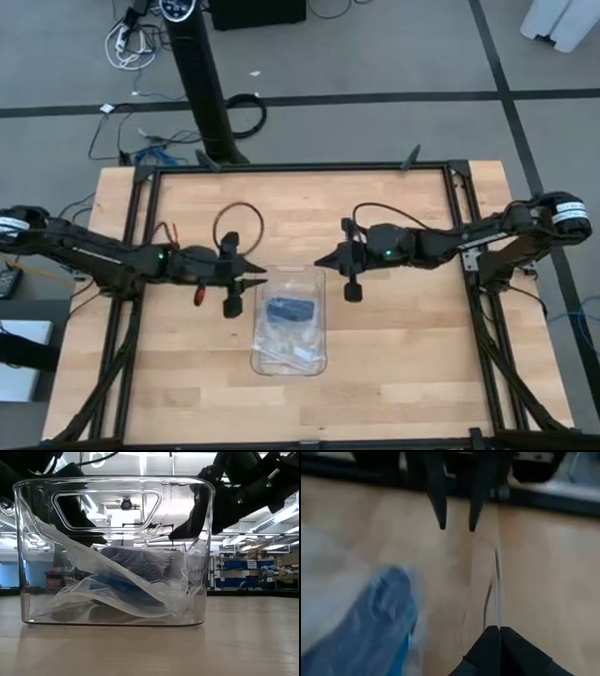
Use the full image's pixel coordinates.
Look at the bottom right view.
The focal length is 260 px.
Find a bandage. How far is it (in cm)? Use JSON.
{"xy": [363, 639], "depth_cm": 18.0}
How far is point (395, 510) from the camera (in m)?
0.455
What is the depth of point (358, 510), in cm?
43.3
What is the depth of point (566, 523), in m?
0.521
